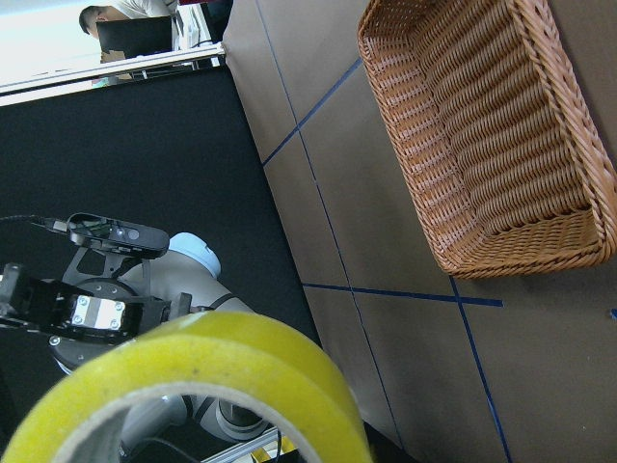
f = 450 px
<question>From where this photo was taken, how far away is point x=241, y=375?</question>
<answer>4.1 inches</answer>
<question>how far away is point x=37, y=148 from point x=225, y=73</question>
<answer>23.1 inches</answer>
<question>Could you figure out which of point x=312, y=62 and point x=195, y=99 is farther away?</question>
<answer>point x=195, y=99</answer>
<question>Tell me the distance from the camera to point x=430, y=367.</question>
<answer>31.8 inches</answer>
<question>Tell me if point x=225, y=73 is nearer to the camera than 20 inches.</question>
<answer>no</answer>
<question>Point x=37, y=148 — depth?</question>
<answer>49.3 inches</answer>
<question>Less than 30 inches from the camera: is that where point x=130, y=322 is?</question>
<answer>yes</answer>
<question>What's the spatial distance between point x=312, y=62 and point x=241, y=375?</question>
<answer>33.1 inches</answer>
